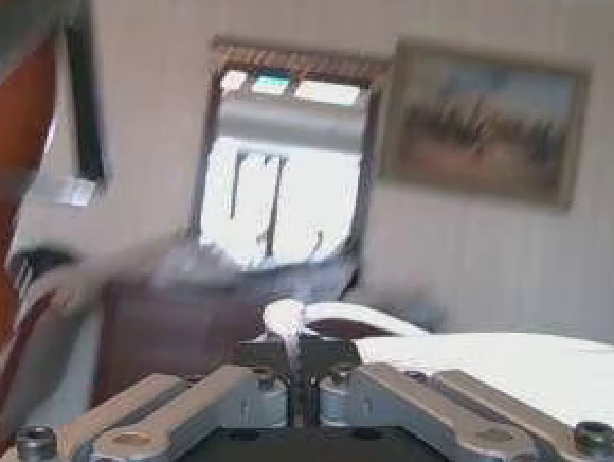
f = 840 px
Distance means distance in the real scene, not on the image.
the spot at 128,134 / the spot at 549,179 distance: 1.76 meters
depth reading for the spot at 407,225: 3.50 meters
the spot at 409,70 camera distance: 3.49 meters
